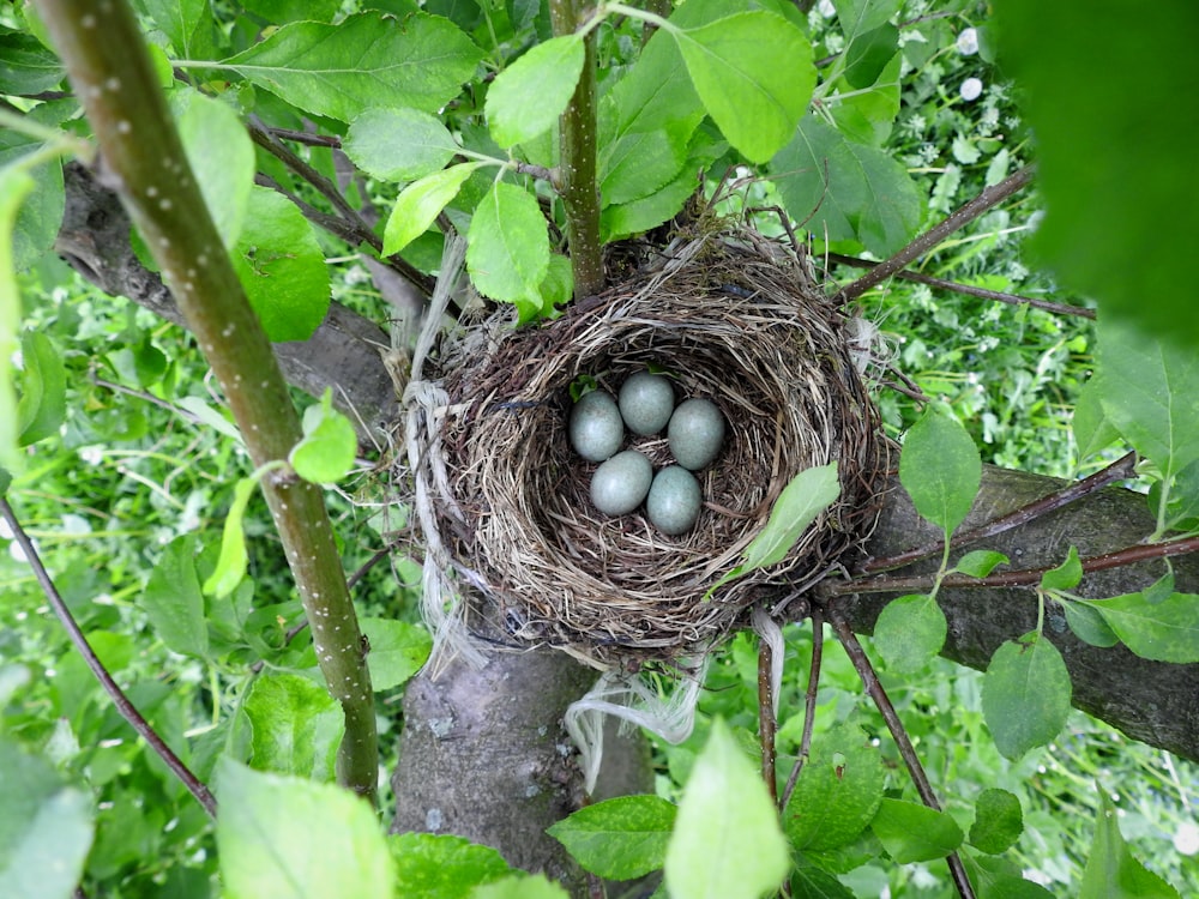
The real-world width of the green leaf at x=362, y=65 is close to 3.3 cm.
The thin branch at x=1016, y=516 is roughly 0.5 cm across.
In real life, the green leaf at x=362, y=65 is about 8.7 cm long.
Looking through the camera, the thin branch at x=1016, y=516 is about 38.7 cm away.
Between the plant stem at x=937, y=235 and the green leaf at x=362, y=65, the one that comes first in depth is the green leaf.
